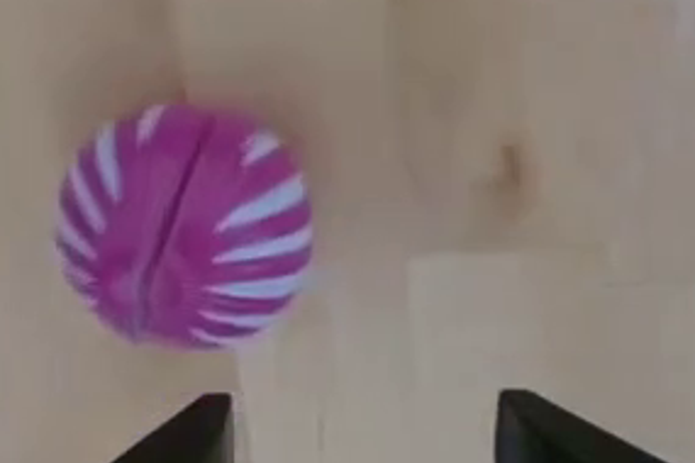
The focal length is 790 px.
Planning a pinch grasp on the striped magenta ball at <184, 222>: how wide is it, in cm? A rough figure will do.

5 centimetres

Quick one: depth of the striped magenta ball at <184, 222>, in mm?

154 millimetres

